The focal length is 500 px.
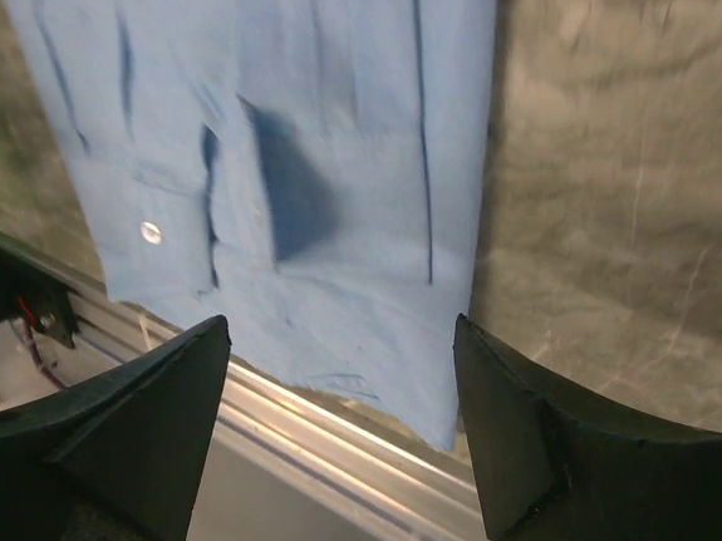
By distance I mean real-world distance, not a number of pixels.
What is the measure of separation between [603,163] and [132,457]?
0.463 ft

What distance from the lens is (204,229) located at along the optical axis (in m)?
0.247

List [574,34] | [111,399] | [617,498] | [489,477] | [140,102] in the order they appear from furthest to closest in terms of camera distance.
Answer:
[140,102], [574,34], [489,477], [111,399], [617,498]

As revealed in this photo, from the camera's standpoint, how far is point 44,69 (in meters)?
0.266

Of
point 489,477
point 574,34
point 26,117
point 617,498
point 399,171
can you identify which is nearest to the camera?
point 617,498

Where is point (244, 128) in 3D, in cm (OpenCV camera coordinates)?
(-4.1, -5.0, 17.3)

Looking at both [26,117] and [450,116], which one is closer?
[450,116]

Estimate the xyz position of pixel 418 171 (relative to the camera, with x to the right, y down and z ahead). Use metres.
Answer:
(0.020, -0.034, 0.169)

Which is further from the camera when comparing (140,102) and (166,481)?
(140,102)

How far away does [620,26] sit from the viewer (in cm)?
12.7

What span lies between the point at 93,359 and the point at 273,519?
20.6 cm

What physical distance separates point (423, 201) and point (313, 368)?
0.122m

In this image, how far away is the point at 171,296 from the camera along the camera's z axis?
0.978 ft

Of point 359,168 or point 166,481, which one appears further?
point 359,168

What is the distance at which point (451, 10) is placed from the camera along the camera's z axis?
0.138 metres

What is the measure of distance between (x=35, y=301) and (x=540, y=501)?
46.6cm

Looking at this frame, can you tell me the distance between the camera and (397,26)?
149 mm

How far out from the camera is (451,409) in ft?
0.676

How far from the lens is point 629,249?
151 millimetres

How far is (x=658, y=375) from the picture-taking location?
16.5 cm

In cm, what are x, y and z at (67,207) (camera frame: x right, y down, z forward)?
(-20.4, -4.4, 33.8)

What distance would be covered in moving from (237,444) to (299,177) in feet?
0.809

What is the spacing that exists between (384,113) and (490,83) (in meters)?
0.034
